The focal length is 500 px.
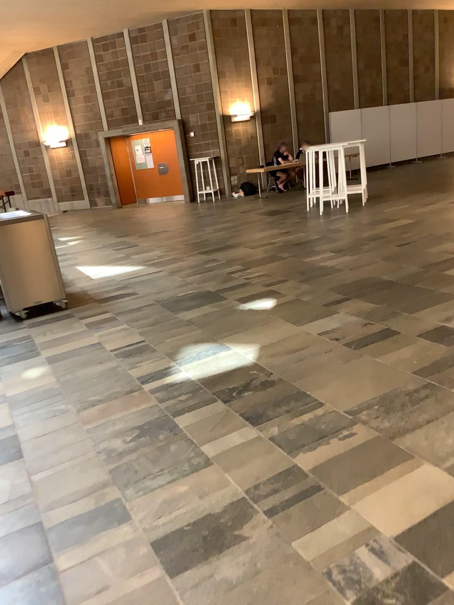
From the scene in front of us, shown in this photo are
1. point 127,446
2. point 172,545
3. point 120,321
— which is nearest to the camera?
point 172,545

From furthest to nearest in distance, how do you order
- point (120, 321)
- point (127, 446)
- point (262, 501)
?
point (120, 321)
point (127, 446)
point (262, 501)

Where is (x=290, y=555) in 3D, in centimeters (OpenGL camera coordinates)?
(24, -95, -183)

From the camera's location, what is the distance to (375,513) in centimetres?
198

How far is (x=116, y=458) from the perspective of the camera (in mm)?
2543

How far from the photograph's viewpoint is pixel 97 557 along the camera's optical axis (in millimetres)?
1929

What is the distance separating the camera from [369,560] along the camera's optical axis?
1.76 metres

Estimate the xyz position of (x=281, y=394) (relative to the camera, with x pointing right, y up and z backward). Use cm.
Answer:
(33, -58, -297)

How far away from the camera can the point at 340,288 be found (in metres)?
4.75

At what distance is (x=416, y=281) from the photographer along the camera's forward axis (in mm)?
4625

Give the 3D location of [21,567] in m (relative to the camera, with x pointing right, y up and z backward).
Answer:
(-0.79, -1.04, -1.93)

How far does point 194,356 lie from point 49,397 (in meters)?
1.01

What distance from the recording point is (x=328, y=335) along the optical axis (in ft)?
12.3

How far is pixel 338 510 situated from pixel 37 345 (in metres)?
3.13

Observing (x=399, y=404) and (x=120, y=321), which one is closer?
(x=399, y=404)

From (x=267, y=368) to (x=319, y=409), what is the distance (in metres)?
0.65

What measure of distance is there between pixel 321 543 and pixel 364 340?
76.1 inches

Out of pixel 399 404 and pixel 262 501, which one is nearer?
pixel 262 501

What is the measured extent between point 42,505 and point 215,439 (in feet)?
2.84

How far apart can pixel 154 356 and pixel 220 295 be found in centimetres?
141

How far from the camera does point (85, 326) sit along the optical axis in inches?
183

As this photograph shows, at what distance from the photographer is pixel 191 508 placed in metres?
2.13
